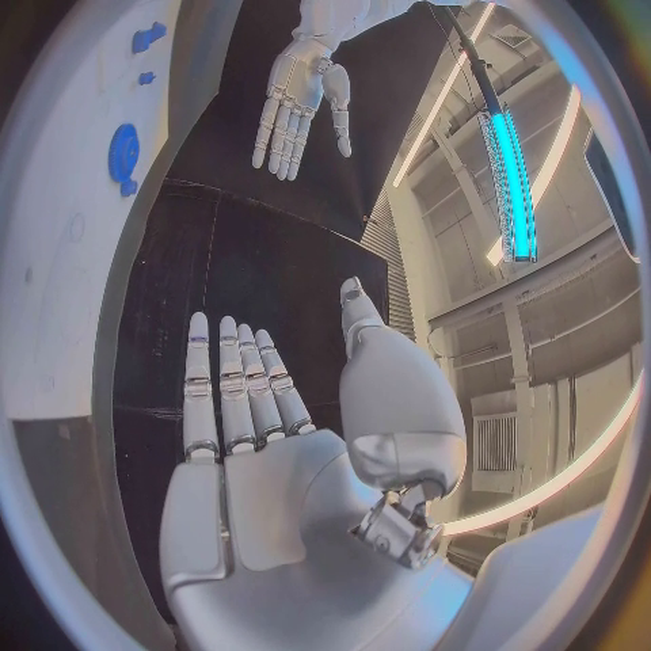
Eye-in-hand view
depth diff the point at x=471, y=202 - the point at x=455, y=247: -75 centimeters.
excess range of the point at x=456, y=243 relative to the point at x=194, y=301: 146 centimeters.
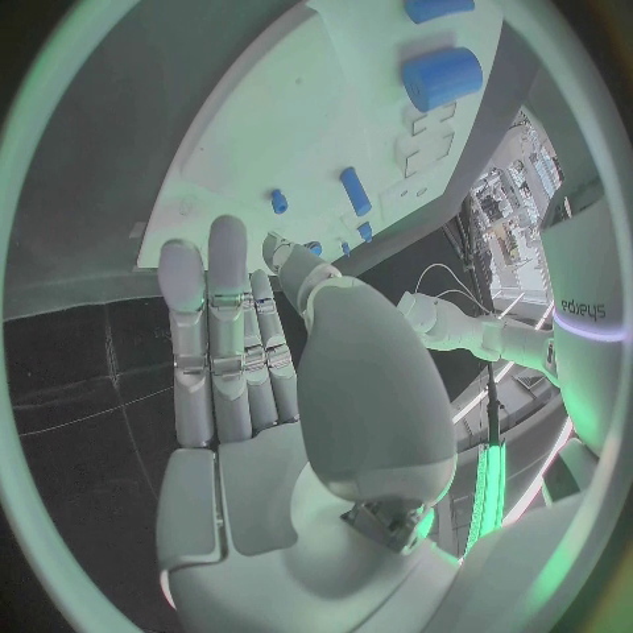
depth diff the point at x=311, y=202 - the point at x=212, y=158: 10 centimeters.
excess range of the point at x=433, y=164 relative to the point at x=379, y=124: 7 centimeters.
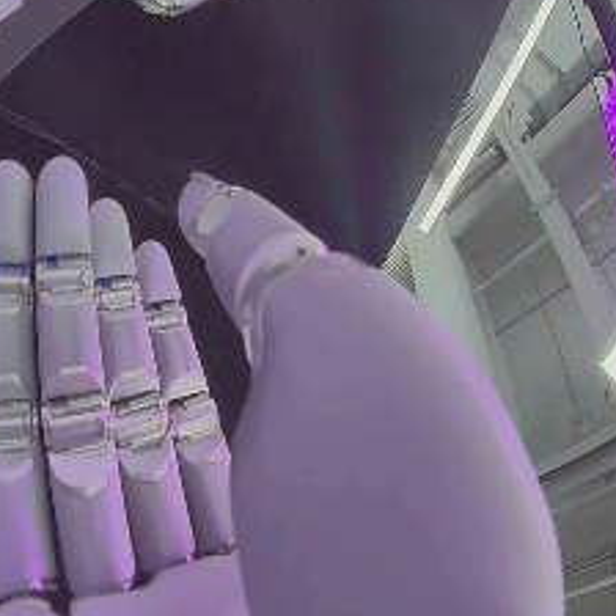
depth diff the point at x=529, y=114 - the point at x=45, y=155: 188 centimeters.
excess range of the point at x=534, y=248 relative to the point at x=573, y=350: 34 centimeters.
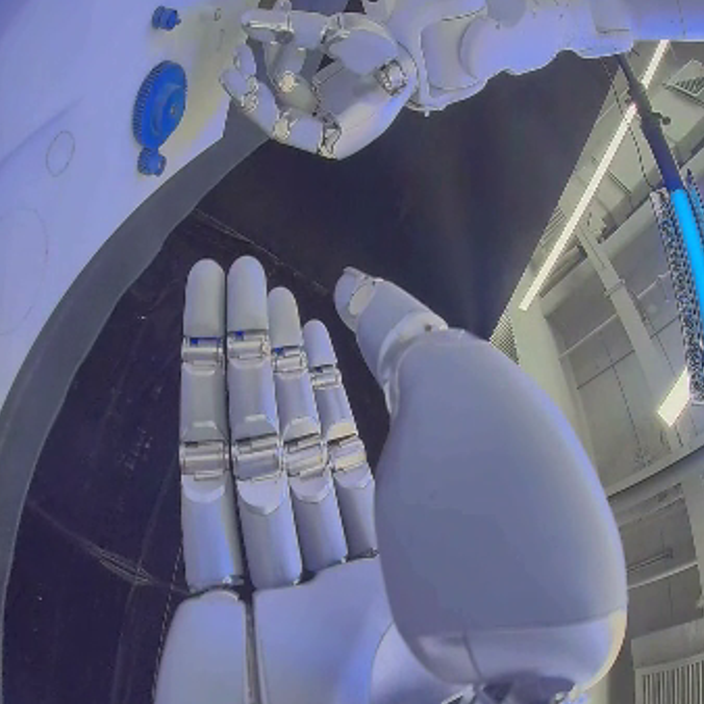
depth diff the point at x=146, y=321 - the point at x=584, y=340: -156 centimeters.
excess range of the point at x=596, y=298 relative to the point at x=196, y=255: 129 centimeters.
